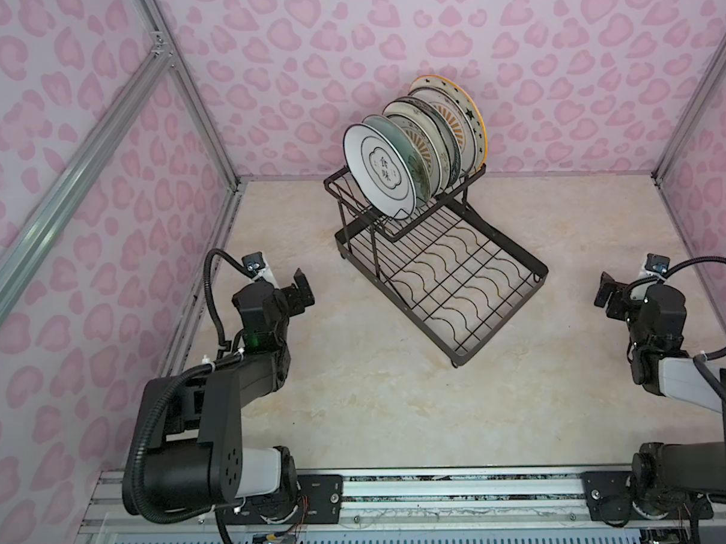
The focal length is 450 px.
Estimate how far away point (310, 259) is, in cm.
107.3
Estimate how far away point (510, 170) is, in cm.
125.6
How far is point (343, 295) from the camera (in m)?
0.999
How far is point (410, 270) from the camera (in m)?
1.021
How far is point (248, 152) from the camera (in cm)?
120.4
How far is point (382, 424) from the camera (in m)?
0.834
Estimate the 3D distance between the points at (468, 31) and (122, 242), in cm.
80.9
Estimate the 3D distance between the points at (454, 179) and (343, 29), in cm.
41.0
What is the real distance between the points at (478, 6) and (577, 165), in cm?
54.3
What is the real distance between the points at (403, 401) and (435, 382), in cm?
7.0
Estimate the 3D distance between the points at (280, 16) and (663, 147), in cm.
100.5
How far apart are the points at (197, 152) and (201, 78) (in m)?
0.187
